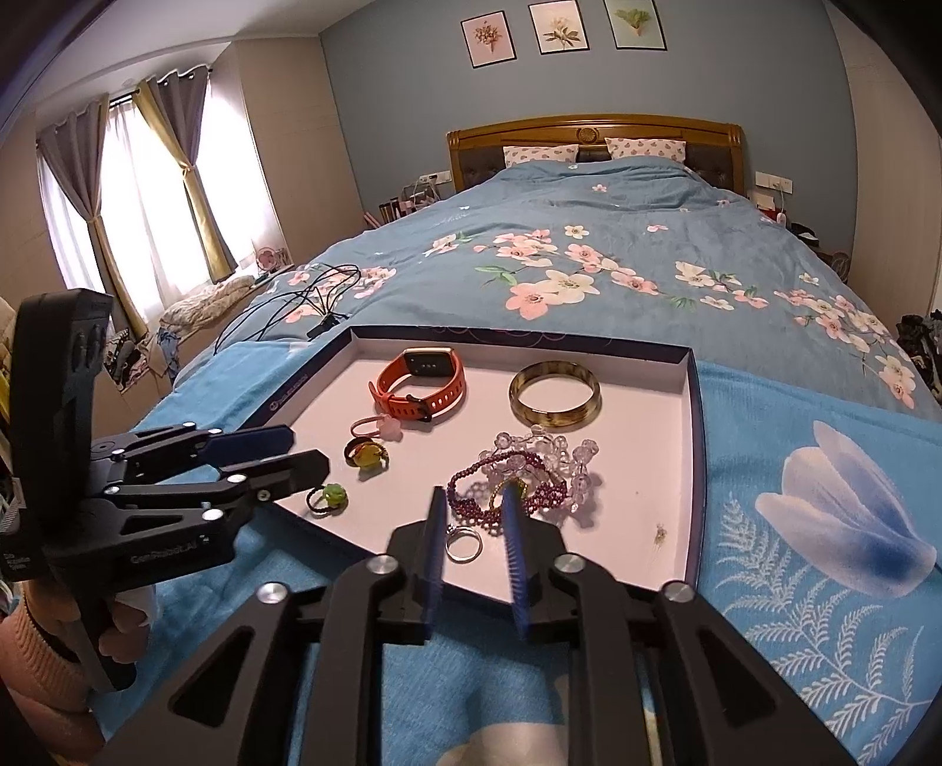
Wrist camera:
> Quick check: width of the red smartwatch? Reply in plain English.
Maybe 68mm.
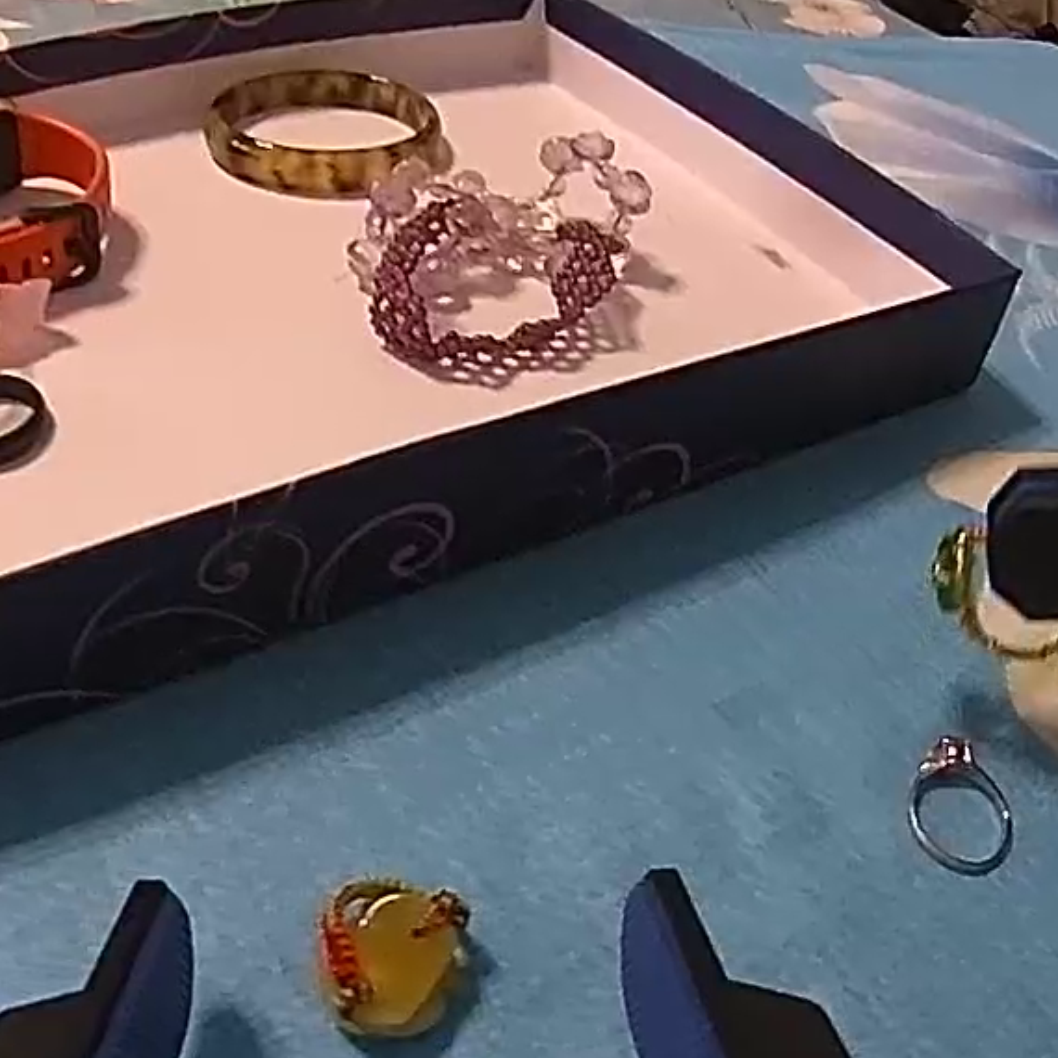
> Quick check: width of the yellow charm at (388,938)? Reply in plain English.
Maybe 17mm.
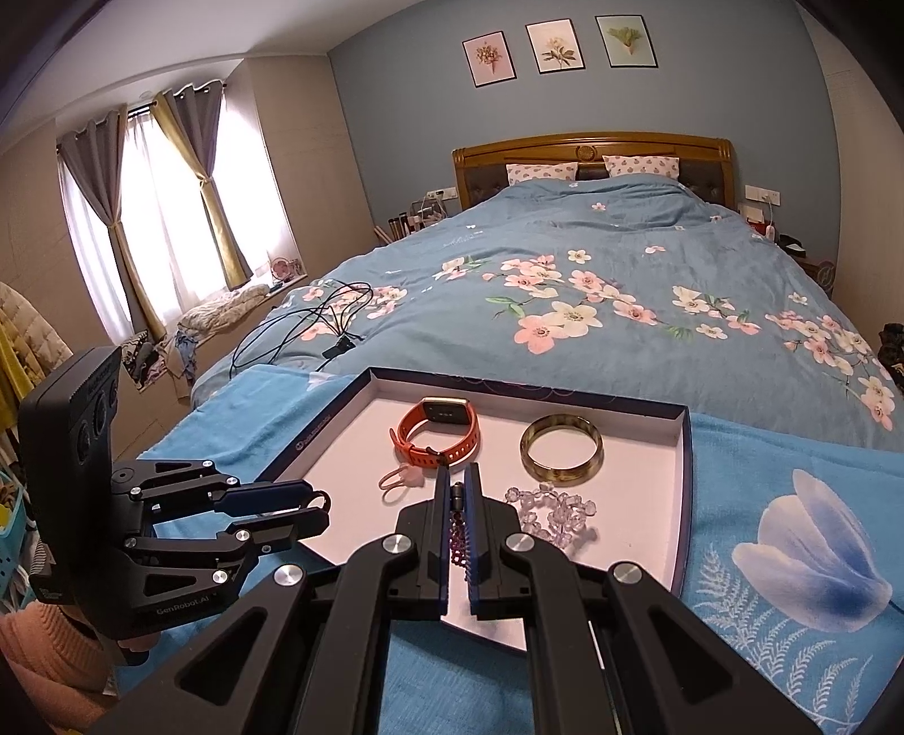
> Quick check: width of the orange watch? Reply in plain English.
Maybe 67mm.
